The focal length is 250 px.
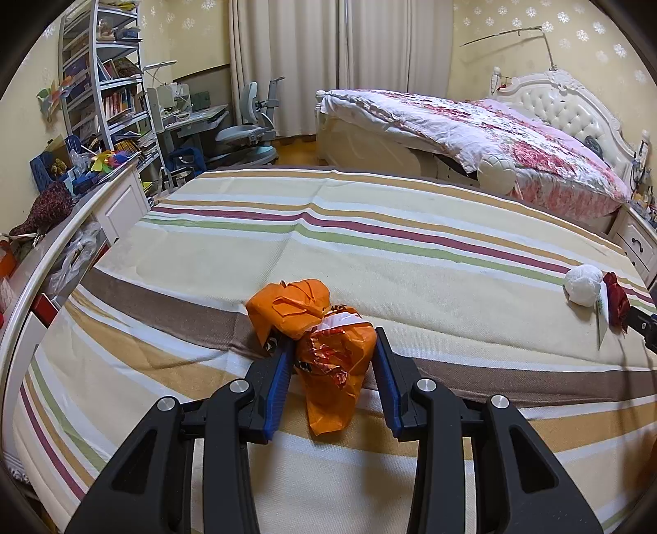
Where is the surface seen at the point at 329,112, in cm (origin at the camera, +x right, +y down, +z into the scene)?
(-1.4, -110.7, 145.3)

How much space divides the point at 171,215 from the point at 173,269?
0.393ft

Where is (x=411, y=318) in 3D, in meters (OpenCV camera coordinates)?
(0.050, 0.027, 0.153)

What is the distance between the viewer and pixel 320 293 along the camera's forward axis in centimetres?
12.5

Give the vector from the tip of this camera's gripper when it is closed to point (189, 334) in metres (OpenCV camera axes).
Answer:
(-0.093, 0.004, 0.014)

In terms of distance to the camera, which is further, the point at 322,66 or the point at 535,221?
the point at 322,66

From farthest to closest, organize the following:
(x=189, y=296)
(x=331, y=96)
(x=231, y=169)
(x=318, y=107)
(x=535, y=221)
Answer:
(x=318, y=107) > (x=331, y=96) > (x=231, y=169) > (x=535, y=221) > (x=189, y=296)

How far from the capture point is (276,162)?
209.4cm

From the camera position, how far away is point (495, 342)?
5.33 inches

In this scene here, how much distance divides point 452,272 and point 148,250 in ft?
0.944

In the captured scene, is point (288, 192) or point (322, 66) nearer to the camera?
point (288, 192)

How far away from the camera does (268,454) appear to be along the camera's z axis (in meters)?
0.096

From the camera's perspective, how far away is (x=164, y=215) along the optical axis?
0.262 meters

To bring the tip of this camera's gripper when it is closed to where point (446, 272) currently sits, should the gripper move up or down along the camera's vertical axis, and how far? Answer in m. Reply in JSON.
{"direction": "up", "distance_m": 0.037}

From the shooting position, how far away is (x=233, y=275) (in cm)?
18.2

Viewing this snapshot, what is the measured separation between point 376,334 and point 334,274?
0.263 ft

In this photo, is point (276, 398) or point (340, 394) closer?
point (276, 398)

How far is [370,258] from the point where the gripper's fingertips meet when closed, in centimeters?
8.3

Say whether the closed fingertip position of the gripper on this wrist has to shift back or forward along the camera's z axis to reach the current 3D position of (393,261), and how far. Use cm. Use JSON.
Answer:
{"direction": "forward", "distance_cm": 6.0}

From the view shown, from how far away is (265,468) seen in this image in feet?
0.297

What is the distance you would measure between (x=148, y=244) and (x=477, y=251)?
0.333 metres

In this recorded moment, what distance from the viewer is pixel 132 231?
0.243m

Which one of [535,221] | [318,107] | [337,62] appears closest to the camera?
[535,221]

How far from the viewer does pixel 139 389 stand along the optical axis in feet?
0.369

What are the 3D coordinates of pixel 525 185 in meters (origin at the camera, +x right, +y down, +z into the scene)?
(0.508, -0.238, 0.485)

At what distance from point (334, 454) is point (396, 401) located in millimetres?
55

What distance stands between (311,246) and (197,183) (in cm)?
25.3
